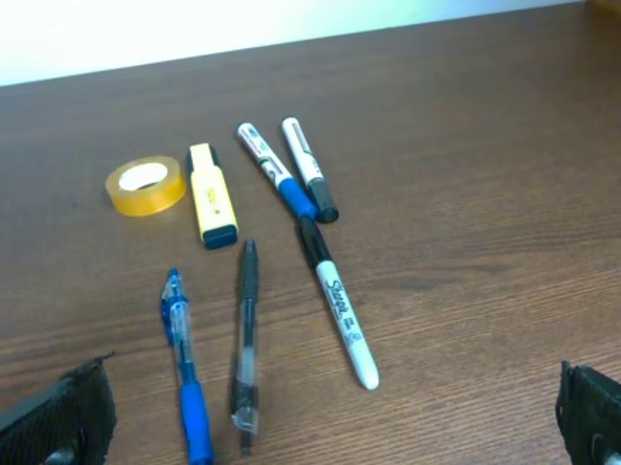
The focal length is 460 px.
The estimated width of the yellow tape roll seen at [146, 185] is 0.054 m.
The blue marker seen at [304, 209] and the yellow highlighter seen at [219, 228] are 0.061 m apart.
